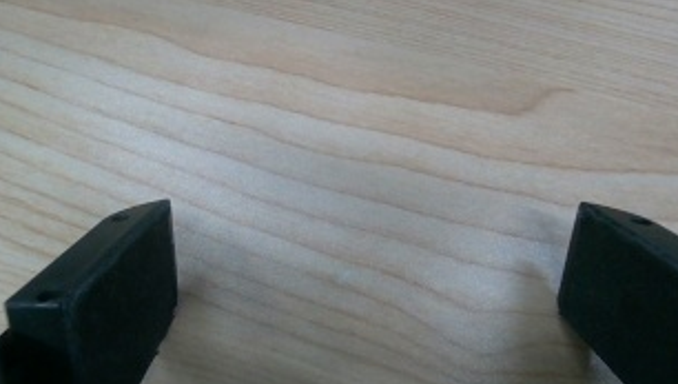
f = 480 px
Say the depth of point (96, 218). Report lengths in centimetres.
Around 10.8 cm.
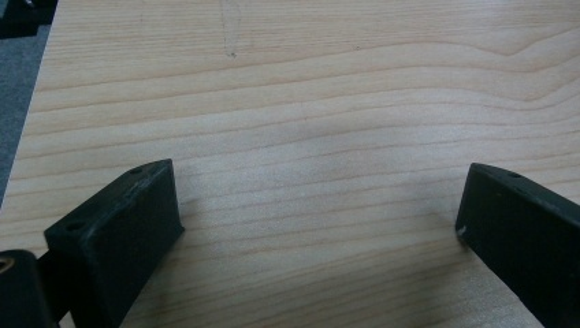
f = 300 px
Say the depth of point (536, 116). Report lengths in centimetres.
Around 11.7 cm.
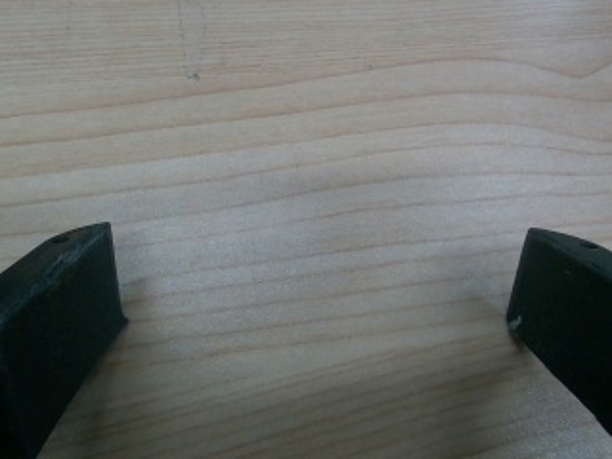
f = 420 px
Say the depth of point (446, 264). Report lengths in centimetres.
Around 10.6 cm.
